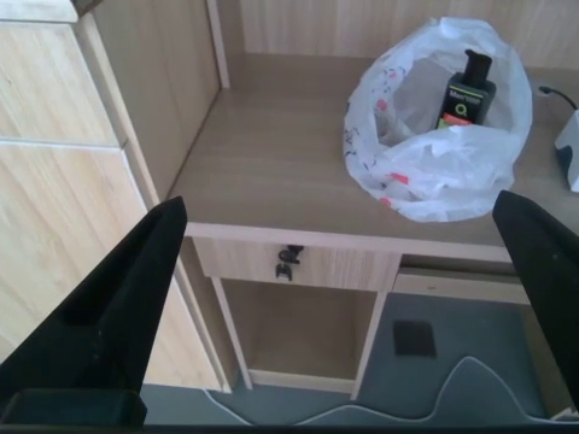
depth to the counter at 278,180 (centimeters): 55.7
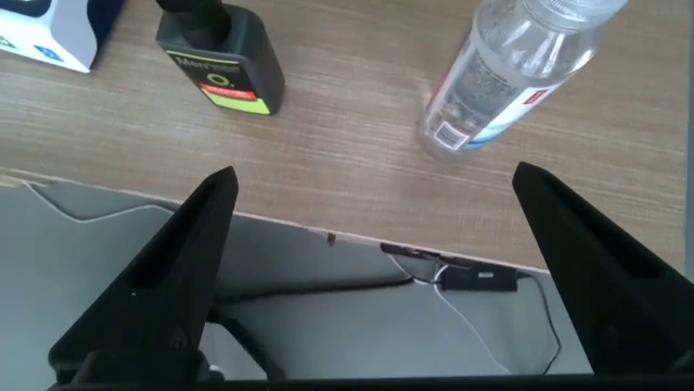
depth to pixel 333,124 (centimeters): 31.7
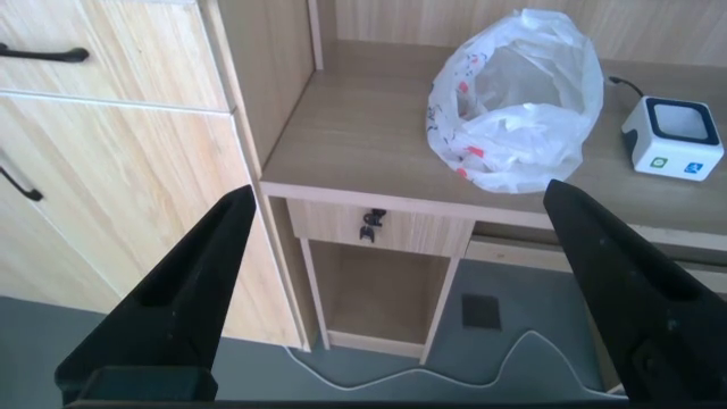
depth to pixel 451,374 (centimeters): 101.8
